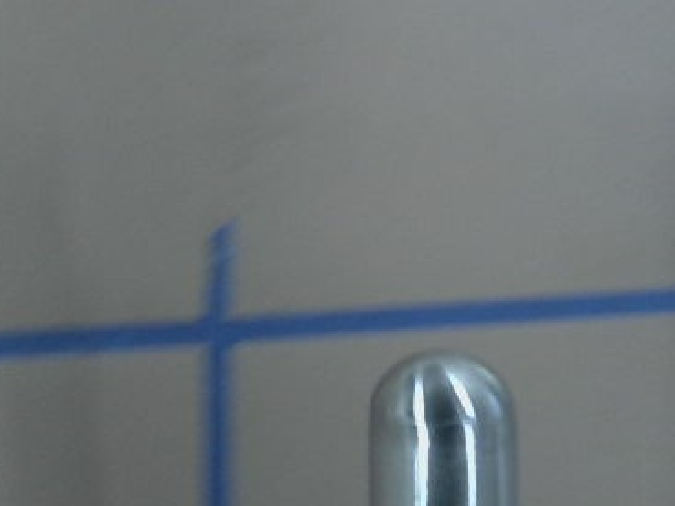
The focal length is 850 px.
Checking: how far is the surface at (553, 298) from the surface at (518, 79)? Approximately 10.3 centimeters
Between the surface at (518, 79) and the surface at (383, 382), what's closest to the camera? The surface at (383, 382)
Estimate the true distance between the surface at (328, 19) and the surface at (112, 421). Approximately 19.6 centimeters
